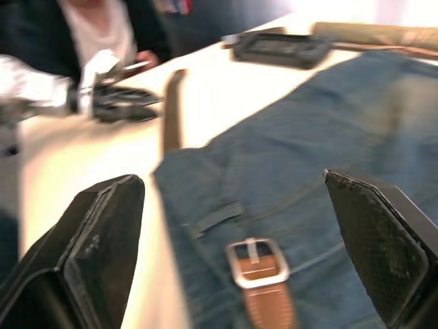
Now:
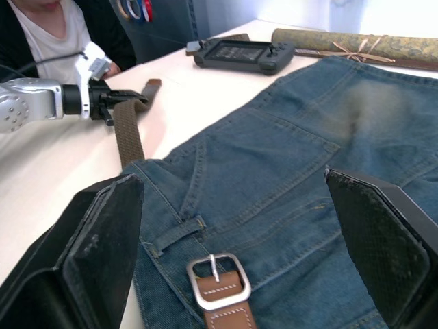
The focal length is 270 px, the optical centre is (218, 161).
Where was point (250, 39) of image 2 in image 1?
[288, 32]
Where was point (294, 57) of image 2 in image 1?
[333, 50]
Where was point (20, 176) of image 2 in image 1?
[71, 159]
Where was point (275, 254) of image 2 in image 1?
[311, 242]
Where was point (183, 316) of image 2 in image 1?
[221, 292]
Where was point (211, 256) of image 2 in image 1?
[249, 239]
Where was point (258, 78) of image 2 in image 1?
[296, 71]
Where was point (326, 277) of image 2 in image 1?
hidden
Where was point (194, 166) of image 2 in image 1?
[232, 155]
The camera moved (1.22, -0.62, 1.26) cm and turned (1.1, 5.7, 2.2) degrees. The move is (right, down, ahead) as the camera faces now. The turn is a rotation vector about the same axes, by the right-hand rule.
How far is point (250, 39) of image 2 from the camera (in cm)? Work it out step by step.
Match in image 1: (288, 32)
Lens distortion: small
With the camera's turn undone = (288, 32) rotated by (-1.1, -5.7, -2.2) degrees = (255, 39)
Disparity in x = 255 − 250 = 5 px, too small to triangulate
Estimated depth ≈ 67.7 cm
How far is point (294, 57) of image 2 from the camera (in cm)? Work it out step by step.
Match in image 1: (333, 50)
Lens distortion: small
With the camera's turn undone = (333, 50) rotated by (-1.1, -5.7, -2.2) degrees = (298, 56)
Disparity in x = 298 − 294 = 4 px, too small to triangulate
Estimated depth ≈ 55.6 cm
